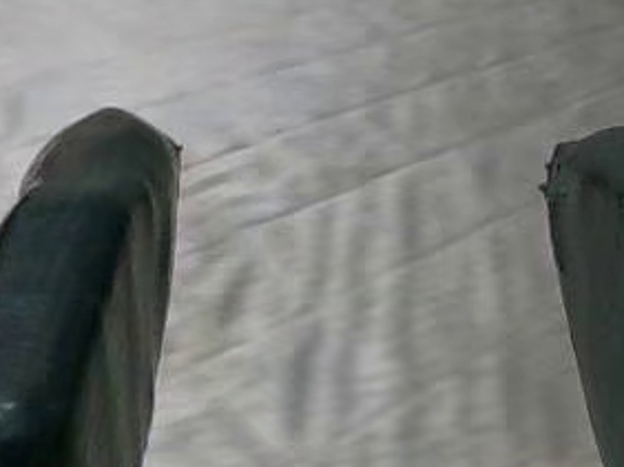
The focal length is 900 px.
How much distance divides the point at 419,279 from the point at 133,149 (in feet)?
1.968

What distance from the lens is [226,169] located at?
75.2 centimetres

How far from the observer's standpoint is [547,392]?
0.606m

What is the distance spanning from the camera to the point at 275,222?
0.706m

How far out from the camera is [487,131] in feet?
2.758

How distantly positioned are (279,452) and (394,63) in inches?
19.40

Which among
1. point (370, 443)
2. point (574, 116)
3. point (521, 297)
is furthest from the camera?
point (574, 116)

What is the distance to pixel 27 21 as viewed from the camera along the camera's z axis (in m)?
0.910

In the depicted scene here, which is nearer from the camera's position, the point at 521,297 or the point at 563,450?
the point at 563,450

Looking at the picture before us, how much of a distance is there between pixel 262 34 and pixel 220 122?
0.585ft

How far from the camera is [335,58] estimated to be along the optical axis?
3.010 ft

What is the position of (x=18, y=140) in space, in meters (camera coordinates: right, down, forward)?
(-0.248, -0.079, 0.752)

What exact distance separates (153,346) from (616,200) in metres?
0.046

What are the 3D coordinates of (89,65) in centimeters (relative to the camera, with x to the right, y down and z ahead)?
(-21.6, -16.3, 85.7)

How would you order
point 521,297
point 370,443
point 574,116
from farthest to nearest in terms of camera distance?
point 574,116 → point 521,297 → point 370,443

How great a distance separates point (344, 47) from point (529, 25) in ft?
0.793

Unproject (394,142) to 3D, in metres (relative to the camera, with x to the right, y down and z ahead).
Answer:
(0.074, -0.083, 0.811)

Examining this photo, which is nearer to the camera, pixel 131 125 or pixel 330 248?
pixel 131 125

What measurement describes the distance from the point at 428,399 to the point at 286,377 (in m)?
0.091

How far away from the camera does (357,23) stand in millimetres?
980

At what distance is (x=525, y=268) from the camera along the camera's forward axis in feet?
2.290

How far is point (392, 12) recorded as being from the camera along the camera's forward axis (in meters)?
1.015
